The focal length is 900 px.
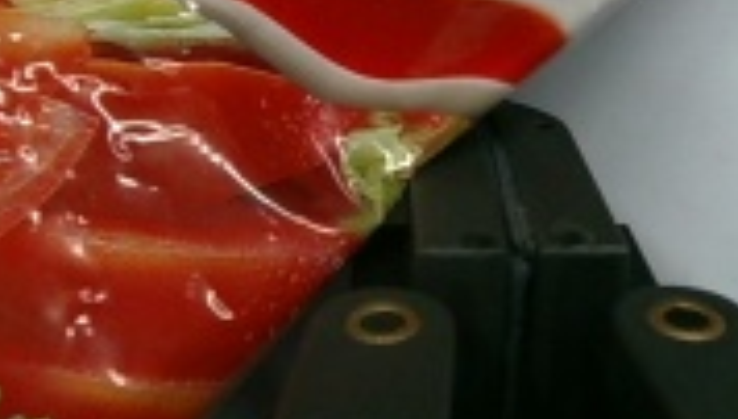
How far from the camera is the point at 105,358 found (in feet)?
0.220

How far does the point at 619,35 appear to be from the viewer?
0.126 metres

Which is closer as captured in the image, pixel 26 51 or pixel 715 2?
pixel 26 51

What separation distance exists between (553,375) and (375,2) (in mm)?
43

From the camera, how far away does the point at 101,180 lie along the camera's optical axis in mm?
69

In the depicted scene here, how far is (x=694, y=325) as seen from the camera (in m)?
0.068

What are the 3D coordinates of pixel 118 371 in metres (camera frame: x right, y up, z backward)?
(-0.018, -0.011, -0.067)

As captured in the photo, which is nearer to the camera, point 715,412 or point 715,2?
point 715,412

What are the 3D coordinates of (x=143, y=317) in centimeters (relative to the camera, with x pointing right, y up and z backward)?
(-1.6, -0.8, -6.8)

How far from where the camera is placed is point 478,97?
7.9cm

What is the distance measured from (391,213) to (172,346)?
2.1 centimetres

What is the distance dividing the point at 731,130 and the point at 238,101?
0.071 meters

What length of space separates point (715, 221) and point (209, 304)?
0.074 metres

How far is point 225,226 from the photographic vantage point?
71mm

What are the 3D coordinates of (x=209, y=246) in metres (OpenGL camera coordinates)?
(-0.012, -0.003, -0.071)

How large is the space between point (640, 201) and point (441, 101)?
0.049 m

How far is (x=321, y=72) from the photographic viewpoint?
89 mm

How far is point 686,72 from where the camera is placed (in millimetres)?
124

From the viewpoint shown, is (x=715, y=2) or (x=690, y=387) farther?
(x=715, y=2)

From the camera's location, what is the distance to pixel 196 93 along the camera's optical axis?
83 mm
